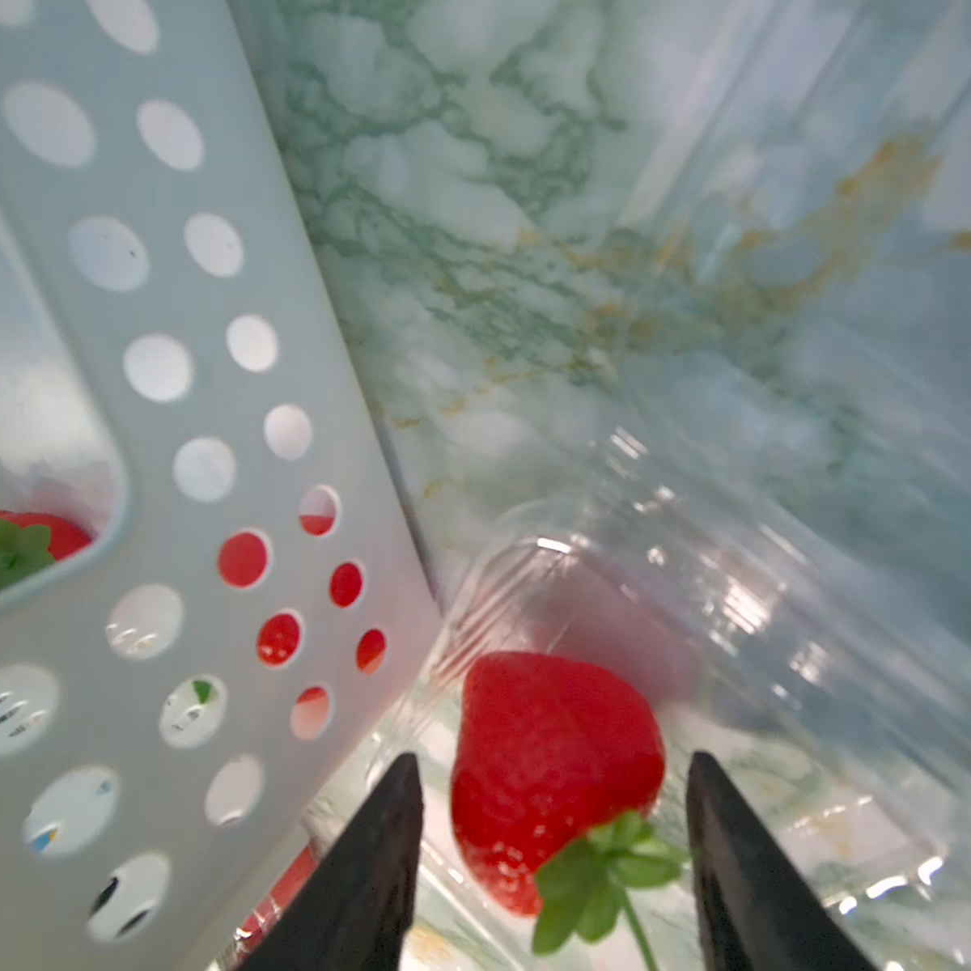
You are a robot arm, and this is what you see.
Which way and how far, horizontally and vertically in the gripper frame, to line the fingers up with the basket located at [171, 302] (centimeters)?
5.0 centimeters left and 7.5 centimeters up
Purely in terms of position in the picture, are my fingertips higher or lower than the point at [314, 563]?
Lower
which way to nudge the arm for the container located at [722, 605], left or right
Right
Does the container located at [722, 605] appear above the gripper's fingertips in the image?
Yes
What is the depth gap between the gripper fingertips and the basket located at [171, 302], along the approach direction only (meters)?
0.014 meters
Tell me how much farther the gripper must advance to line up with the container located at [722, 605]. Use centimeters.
1.1 centimeters
